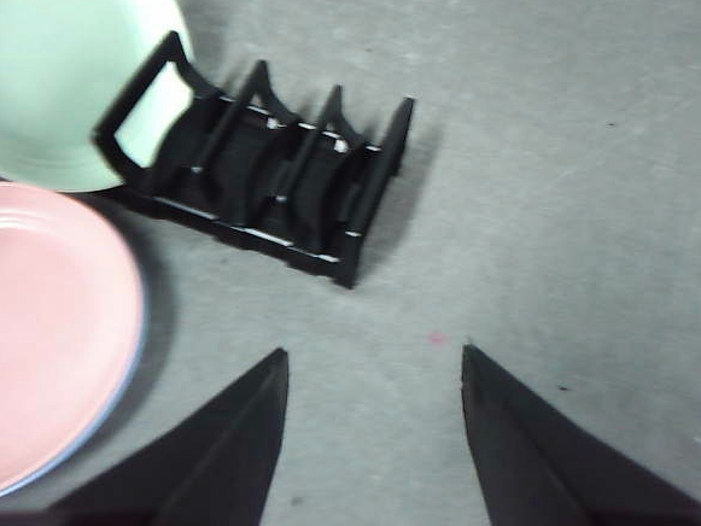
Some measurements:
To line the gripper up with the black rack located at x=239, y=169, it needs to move 3.9 in left.
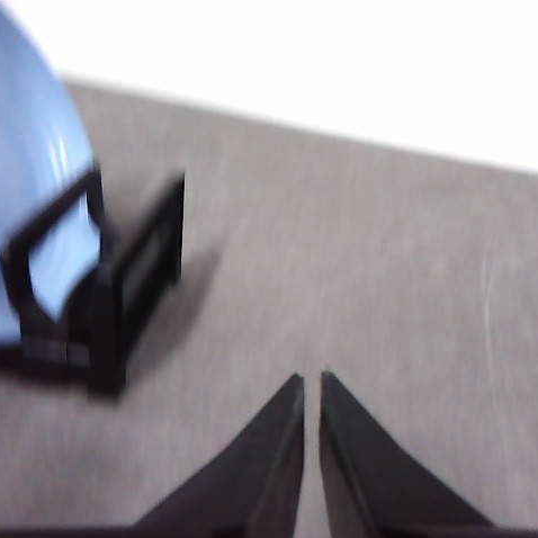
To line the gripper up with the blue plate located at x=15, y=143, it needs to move 7.4 in left.
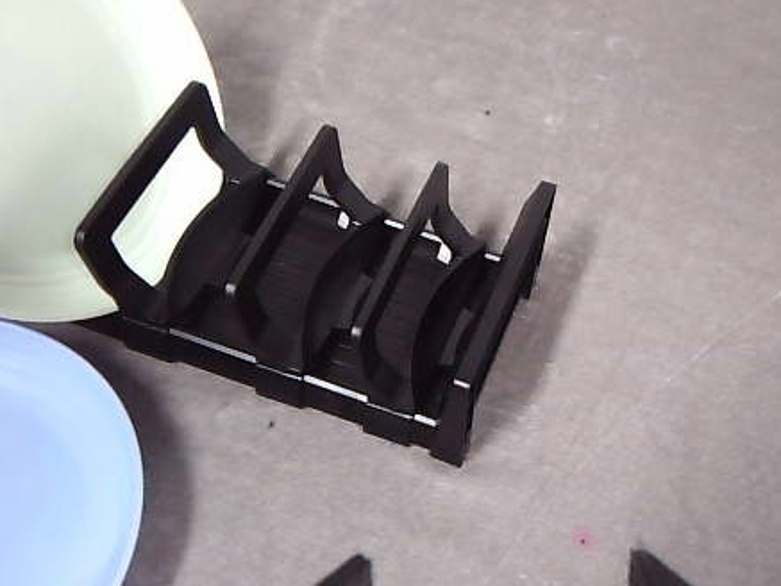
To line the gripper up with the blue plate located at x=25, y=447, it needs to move 8.4 in left.
